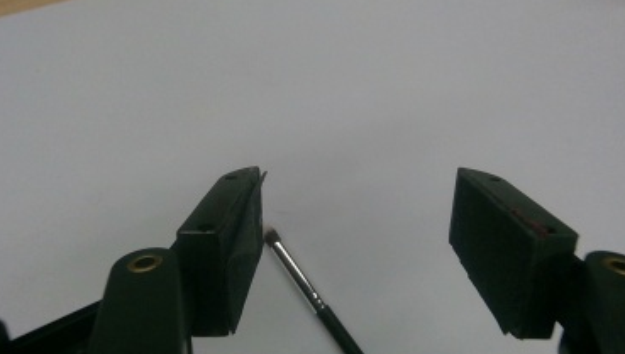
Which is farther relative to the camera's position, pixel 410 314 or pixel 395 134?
pixel 395 134

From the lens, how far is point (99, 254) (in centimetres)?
19.5

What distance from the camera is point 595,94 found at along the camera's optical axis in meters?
0.24

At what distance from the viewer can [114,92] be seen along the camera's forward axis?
23.6 centimetres

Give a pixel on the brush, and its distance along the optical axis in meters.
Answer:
[319,300], 0.185 meters

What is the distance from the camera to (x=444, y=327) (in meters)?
0.18

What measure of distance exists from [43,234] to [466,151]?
243 millimetres

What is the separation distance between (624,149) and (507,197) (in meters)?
0.20

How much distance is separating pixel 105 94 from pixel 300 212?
147 millimetres

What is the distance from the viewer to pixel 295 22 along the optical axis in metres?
0.26

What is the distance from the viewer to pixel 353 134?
225 mm

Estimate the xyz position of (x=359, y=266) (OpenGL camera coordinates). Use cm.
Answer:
(2.5, -4.7, -19.3)

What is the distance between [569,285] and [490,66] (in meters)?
0.21

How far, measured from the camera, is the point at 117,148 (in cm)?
22.0

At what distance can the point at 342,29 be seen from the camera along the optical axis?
259mm

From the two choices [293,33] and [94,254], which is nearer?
[94,254]

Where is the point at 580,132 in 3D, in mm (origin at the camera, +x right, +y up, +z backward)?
(169, 28, -225)

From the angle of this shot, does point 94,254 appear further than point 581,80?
No
